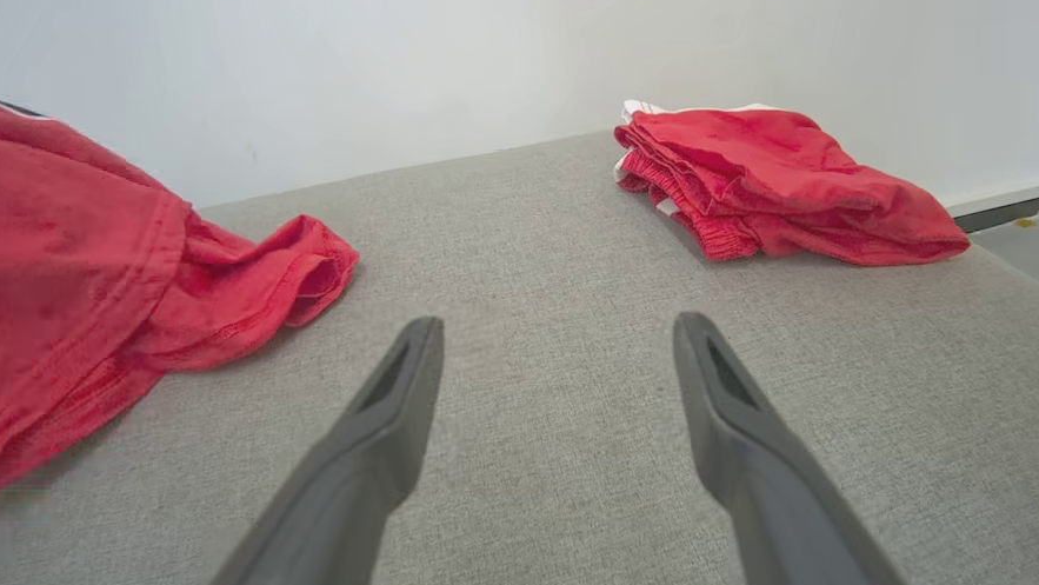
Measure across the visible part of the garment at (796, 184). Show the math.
Physical size: about 18.5 cm
Opposite edges: (615, 178), (922, 189)
Size in pixels = sqrt((922 - 615)^2 + (189 - 178)^2) = 307 px
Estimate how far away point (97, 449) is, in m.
0.239
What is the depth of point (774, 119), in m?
0.392
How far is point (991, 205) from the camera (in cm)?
89.8
